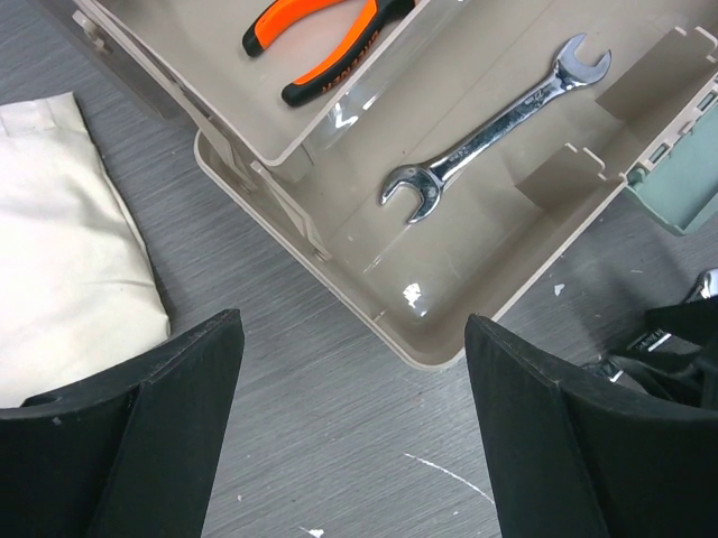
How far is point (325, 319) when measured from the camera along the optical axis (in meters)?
0.369

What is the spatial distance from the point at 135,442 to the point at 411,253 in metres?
0.303

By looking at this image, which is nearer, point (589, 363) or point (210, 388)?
point (210, 388)

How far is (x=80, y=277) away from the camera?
35.0cm

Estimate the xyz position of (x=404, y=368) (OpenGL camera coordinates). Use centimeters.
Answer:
(3.7, -8.0, -36.1)

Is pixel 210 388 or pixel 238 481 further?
pixel 238 481

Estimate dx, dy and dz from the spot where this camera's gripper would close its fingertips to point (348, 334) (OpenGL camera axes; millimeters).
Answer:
(-7, -36, -217)

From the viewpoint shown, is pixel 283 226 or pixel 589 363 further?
pixel 589 363

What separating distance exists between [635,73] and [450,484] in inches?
13.45

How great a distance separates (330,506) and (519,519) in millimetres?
295

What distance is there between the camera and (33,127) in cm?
37.2

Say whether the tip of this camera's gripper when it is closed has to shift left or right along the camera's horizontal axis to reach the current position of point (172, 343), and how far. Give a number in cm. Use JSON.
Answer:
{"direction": "left", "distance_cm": 4.5}

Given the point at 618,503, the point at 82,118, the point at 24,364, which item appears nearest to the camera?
the point at 618,503

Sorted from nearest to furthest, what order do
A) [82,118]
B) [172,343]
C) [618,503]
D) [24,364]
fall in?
[618,503], [172,343], [24,364], [82,118]

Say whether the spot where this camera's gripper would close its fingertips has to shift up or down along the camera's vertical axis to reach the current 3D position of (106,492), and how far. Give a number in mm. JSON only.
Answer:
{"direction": "down", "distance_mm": 18}

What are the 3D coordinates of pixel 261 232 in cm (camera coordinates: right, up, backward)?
(-8.4, 3.3, -38.0)

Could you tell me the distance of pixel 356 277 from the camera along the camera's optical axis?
0.367 metres

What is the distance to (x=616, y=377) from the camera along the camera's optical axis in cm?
34.3

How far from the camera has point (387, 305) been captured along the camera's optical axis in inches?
14.35

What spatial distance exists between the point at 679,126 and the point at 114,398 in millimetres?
312

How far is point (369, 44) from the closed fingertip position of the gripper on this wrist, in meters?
0.170

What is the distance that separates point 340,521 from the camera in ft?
1.159

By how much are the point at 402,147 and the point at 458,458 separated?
0.854ft

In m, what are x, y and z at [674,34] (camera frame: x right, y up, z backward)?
(0.196, 0.148, -0.272)

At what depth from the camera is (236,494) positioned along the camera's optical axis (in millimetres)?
361

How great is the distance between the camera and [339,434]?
0.360 metres
